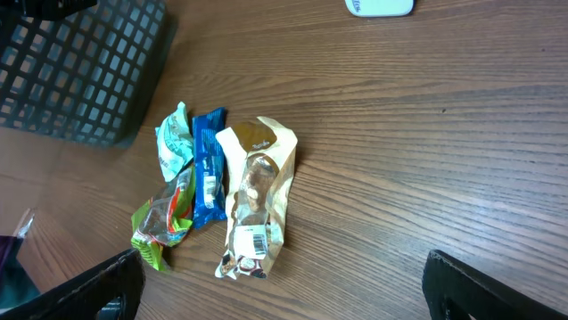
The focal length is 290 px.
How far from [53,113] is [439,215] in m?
0.597

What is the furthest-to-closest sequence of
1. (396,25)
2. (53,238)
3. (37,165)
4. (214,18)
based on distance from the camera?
(37,165)
(53,238)
(214,18)
(396,25)

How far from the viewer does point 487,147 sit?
0.926 ft

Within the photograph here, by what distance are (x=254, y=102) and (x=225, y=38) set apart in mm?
180

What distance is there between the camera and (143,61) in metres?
0.610

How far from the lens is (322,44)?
1.399ft

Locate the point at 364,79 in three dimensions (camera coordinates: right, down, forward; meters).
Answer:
(0.104, -0.104, 0.374)

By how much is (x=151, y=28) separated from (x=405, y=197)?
2.000ft

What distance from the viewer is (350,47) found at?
1.308 feet

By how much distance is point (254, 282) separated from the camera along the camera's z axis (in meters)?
0.374

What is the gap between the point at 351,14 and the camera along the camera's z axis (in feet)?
1.358

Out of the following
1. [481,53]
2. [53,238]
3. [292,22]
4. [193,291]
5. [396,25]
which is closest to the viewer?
[481,53]

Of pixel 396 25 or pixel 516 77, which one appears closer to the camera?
pixel 516 77

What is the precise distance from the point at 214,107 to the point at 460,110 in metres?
0.377

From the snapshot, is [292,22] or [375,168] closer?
[375,168]

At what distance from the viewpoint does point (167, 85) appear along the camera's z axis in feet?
2.029

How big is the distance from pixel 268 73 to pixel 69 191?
2.008 ft

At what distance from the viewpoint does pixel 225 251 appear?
0.411 m

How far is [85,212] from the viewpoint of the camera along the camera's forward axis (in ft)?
2.126

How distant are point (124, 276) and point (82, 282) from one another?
15 millimetres

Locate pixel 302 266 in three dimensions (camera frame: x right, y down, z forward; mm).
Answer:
(22, 128, 346)

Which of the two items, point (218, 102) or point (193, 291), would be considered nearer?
point (193, 291)

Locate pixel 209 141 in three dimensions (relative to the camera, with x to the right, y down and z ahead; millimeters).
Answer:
(-115, -29, 448)
